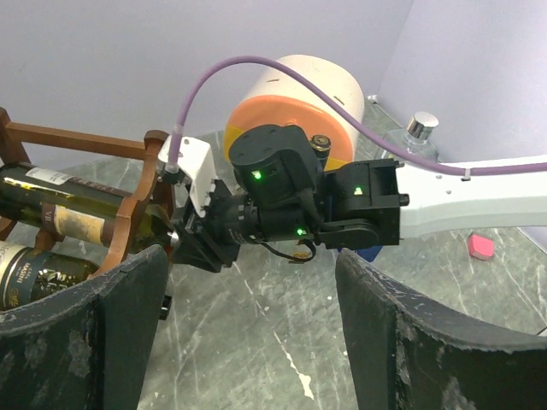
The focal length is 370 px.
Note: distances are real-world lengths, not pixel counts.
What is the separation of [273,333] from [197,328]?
118mm

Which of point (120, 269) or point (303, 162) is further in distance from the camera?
point (303, 162)

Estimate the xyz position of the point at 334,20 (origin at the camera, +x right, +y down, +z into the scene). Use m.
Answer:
(0.139, -0.423, 0.845)

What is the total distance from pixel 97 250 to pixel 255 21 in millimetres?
540

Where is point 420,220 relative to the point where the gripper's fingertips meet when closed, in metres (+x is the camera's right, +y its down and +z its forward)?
(0.141, -0.004, 0.186)

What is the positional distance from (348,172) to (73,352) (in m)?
0.320

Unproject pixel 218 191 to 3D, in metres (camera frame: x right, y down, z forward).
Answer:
(-0.063, -0.015, 0.418)

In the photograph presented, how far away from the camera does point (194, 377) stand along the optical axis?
1.715 ft

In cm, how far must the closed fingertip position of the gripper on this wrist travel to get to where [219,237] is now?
26.4

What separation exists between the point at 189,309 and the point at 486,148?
2.507 ft

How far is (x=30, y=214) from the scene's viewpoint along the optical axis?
0.425 m

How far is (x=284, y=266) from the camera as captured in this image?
66.8cm

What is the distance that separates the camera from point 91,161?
76.6 centimetres

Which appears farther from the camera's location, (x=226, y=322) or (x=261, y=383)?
(x=226, y=322)

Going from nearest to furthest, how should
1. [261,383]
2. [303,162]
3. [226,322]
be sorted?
[303,162], [261,383], [226,322]

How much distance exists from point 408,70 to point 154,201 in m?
0.800

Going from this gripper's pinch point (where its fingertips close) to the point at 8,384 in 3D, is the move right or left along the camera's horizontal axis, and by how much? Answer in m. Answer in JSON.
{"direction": "left", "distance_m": 0.033}

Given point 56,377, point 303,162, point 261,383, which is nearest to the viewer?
point 56,377

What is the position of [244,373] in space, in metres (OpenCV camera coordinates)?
(-0.043, 0.247, 0.536)

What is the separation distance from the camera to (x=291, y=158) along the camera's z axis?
0.318m

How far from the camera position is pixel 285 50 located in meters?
0.837

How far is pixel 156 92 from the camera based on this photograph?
747mm

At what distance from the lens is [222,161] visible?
82.4 cm

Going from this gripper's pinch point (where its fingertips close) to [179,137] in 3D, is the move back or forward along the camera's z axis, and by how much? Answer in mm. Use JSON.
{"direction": "forward", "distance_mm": 222}

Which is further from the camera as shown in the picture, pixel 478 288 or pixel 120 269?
pixel 478 288

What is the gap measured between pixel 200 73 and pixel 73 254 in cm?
43.3

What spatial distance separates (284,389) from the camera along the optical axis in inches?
20.84
